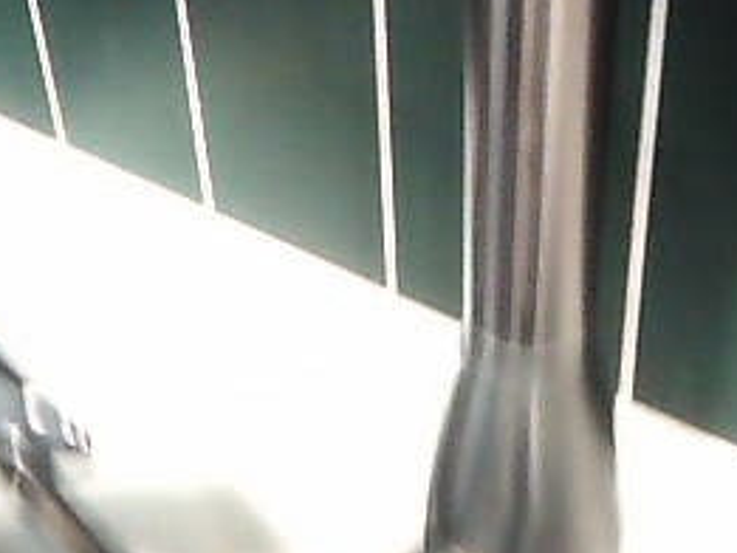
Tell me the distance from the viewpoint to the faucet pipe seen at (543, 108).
21.2 cm
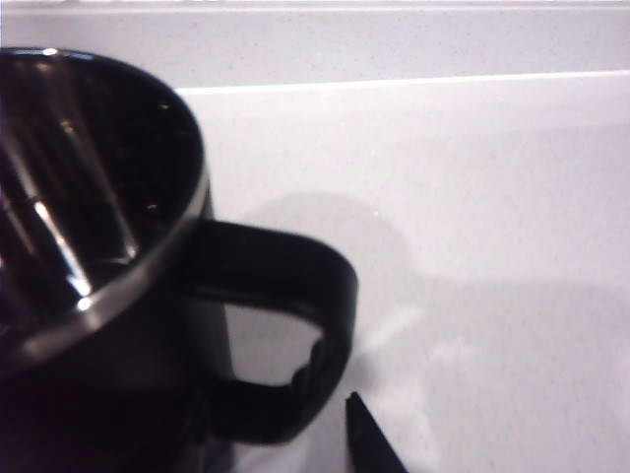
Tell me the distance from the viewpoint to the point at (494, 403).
17.1 cm
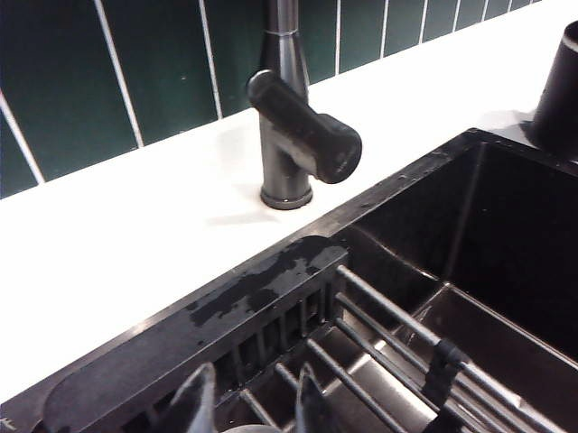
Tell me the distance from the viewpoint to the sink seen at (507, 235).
45.8 cm
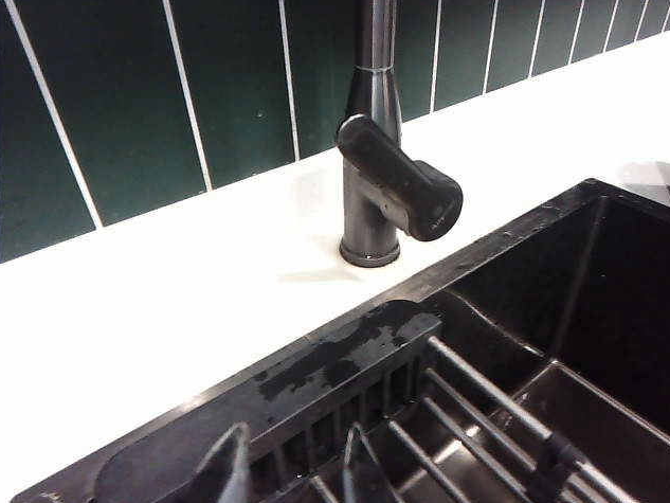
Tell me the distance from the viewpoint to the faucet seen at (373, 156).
24.0 cm
